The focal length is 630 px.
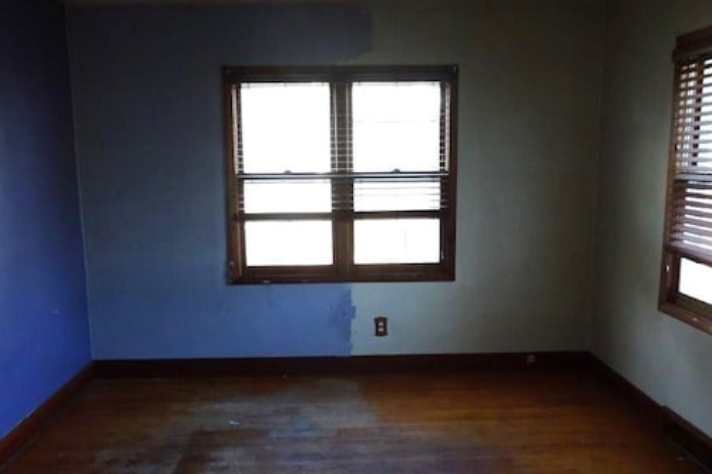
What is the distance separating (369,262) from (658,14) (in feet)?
7.09

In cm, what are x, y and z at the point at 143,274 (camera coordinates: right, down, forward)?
(-140, 24, 414)

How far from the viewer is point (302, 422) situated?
3467 millimetres

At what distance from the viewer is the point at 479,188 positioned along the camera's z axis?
415 centimetres

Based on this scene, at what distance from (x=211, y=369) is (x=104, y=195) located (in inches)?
52.5

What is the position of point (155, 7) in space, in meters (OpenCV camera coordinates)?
(-1.23, -1.41, 3.93)

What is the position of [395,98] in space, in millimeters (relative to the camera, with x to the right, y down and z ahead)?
(248, -875, 4071)

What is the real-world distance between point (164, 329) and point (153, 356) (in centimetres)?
20

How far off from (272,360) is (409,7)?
243cm

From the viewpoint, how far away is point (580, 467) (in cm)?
295

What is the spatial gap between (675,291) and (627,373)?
715mm

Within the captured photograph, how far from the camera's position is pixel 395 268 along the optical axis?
4216 millimetres

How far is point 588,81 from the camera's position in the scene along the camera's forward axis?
4108 mm

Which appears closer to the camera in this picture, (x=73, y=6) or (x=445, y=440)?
(x=445, y=440)

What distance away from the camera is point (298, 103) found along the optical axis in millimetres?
4050

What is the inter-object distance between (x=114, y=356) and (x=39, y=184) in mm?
1304

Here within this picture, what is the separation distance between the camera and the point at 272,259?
4202 mm

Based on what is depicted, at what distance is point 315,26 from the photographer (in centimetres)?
398

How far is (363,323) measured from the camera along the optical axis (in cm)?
424

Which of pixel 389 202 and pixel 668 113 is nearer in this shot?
pixel 668 113

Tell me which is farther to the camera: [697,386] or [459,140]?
[459,140]
